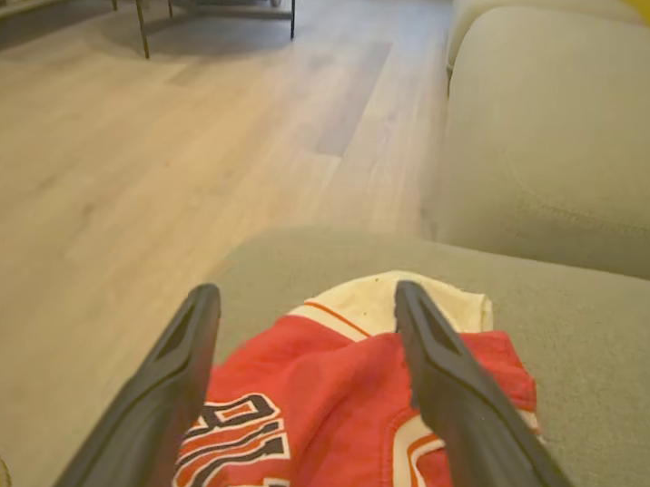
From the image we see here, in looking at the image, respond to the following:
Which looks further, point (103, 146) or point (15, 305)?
point (103, 146)

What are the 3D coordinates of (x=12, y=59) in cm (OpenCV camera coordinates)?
(-126.0, -74.7, 172.4)

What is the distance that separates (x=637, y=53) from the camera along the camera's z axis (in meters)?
0.971

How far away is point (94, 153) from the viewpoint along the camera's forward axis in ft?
3.969

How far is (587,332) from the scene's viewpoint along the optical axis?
312 millimetres

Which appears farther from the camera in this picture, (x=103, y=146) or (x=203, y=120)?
(x=203, y=120)

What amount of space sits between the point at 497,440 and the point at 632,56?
1.147m

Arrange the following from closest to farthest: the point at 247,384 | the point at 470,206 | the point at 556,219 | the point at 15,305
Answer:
the point at 247,384
the point at 556,219
the point at 470,206
the point at 15,305

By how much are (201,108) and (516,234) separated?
1224 millimetres

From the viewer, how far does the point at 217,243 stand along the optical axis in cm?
96.0

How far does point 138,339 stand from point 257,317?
535 millimetres

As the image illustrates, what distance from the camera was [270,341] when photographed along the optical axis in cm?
24.4

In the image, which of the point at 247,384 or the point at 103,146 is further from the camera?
the point at 103,146

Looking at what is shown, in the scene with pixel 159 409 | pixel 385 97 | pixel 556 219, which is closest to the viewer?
pixel 159 409

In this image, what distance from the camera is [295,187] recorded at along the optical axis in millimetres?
1162

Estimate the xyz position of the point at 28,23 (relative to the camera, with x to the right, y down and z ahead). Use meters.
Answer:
(-1.459, -1.092, 2.112)

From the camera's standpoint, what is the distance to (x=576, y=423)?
250mm

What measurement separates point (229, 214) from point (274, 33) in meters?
1.534

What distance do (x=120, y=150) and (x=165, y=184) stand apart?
23.0 cm

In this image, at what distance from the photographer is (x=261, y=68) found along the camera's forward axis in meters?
1.820

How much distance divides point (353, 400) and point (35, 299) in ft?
2.665

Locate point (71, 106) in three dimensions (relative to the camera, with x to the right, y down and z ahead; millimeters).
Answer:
(-837, -454, 1431)

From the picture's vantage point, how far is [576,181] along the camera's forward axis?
1.782 ft
